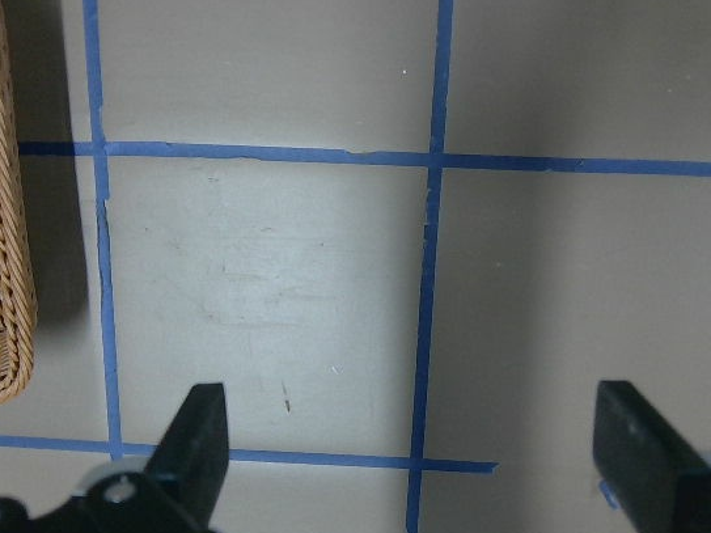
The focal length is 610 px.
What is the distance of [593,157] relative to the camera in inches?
16.64

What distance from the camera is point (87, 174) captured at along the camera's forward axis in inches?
17.59

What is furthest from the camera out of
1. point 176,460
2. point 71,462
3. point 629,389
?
point 71,462

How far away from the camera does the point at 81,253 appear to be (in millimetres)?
462

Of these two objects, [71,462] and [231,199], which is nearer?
[231,199]

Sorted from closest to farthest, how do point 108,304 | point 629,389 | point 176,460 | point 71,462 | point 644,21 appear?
point 176,460 → point 629,389 → point 644,21 → point 108,304 → point 71,462

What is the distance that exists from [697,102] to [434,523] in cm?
37.3

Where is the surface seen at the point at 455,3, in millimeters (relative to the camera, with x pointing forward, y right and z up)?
(402, 66, 176)

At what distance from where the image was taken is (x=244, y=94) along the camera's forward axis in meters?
0.426

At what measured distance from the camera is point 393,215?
17.37 inches

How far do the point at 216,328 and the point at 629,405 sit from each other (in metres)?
0.381

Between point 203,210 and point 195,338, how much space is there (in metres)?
0.100

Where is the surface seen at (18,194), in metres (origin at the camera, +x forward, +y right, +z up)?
(0.428, -0.234, 0.050)

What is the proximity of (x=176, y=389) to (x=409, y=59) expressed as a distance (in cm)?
30.5

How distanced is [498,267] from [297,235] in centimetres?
14.8

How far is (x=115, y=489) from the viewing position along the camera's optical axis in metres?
0.099

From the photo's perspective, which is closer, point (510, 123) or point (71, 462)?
point (510, 123)

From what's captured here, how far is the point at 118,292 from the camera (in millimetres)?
468

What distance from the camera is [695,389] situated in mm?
461

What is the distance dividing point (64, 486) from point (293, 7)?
1.383 ft

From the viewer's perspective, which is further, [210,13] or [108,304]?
[108,304]

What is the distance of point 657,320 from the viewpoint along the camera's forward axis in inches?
17.67

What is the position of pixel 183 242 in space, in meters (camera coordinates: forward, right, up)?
(0.456, -0.127, 0.018)
